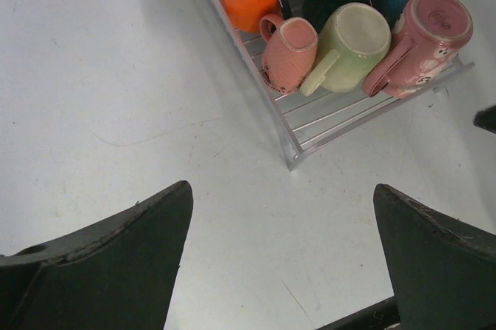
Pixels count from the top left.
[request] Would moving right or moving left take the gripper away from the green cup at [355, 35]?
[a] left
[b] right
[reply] a
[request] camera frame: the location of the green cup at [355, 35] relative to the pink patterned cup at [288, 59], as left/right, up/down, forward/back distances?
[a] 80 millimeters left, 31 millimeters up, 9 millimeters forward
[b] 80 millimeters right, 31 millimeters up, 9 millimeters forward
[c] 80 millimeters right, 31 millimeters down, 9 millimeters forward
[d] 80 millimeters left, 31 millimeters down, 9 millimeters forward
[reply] b
